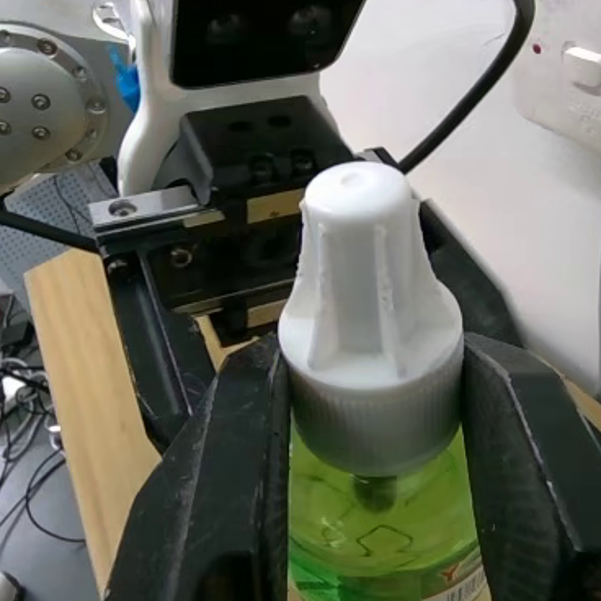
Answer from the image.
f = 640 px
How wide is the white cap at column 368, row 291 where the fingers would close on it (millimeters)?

The physical width of the white cap at column 368, row 291 comes out to 26 mm.

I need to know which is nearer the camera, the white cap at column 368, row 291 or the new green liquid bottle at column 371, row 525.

Checking the white cap at column 368, row 291 against the new green liquid bottle at column 371, row 525, the one with less depth is the white cap.

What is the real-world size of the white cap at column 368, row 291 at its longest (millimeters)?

The estimated length of the white cap at column 368, row 291 is 46 mm.

